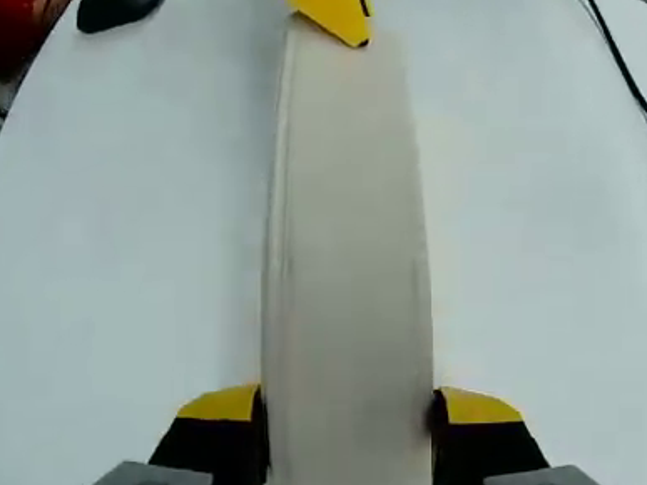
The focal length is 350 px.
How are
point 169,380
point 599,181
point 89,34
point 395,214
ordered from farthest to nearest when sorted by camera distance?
1. point 89,34
2. point 599,181
3. point 169,380
4. point 395,214

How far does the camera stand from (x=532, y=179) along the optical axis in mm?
165

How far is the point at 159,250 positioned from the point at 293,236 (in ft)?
0.289

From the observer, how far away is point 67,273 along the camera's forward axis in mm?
161

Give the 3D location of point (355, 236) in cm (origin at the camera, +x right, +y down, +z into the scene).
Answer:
(1.0, -0.2, 11.4)

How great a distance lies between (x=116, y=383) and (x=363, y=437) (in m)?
0.125

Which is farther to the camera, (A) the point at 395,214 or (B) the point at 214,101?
(B) the point at 214,101

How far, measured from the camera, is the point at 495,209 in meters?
0.161

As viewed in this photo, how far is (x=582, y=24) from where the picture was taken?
0.698 feet

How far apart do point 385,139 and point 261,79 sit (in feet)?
0.353

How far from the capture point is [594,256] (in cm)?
15.0

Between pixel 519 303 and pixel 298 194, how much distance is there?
0.114 meters

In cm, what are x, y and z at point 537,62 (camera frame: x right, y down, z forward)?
(15.1, -12.8, 19.3)

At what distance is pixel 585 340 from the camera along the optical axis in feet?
0.451

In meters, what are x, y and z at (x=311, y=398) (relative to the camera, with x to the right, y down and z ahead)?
(-0.004, 0.047, 0.098)

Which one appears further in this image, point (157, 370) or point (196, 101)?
point (196, 101)

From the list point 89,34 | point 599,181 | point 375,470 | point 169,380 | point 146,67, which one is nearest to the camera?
point 375,470

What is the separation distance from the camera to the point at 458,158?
17.0 centimetres

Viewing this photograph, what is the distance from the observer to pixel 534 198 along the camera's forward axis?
162 millimetres

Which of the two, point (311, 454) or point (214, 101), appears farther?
point (214, 101)

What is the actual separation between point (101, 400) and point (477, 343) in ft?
0.608

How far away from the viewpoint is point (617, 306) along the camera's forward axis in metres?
0.141

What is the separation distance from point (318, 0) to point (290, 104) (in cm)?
5.1
